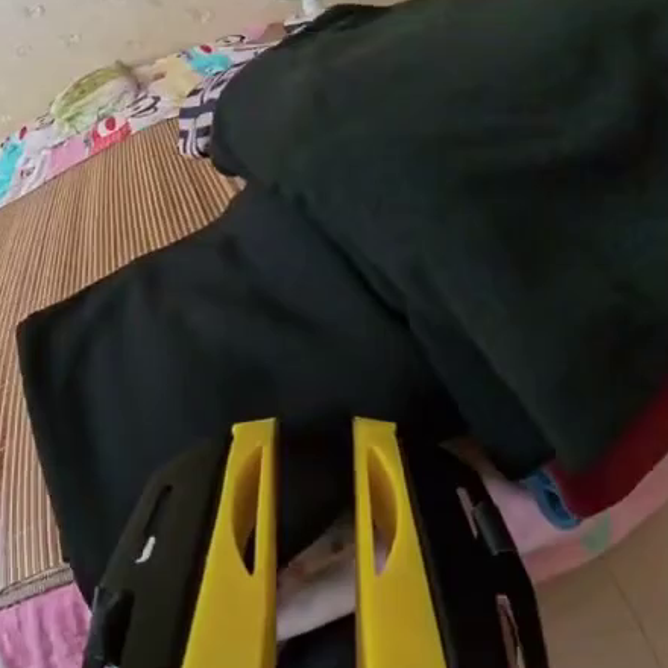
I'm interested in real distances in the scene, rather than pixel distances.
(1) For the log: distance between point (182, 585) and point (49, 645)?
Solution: 23.8 cm
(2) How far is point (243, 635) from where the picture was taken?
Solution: 5.6 cm
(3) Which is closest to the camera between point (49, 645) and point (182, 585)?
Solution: point (182, 585)
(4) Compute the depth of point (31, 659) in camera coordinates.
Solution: 17.2 cm
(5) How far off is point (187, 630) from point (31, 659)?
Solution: 25.3 cm
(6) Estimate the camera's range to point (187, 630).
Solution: 5.7 cm
